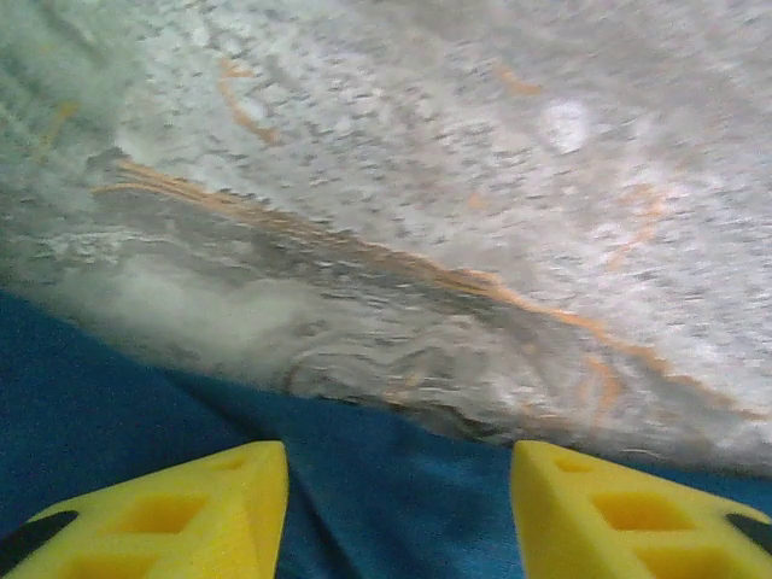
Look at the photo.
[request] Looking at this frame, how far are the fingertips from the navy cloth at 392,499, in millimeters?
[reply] ~7 millimeters
